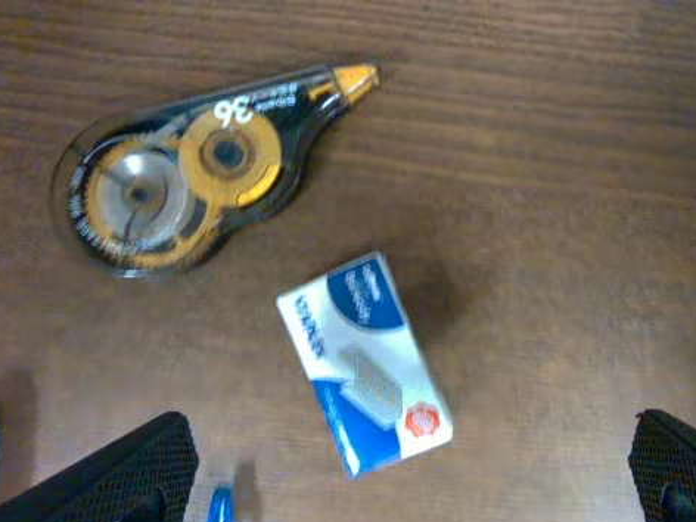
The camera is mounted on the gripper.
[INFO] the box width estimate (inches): 1
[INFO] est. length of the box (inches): 2
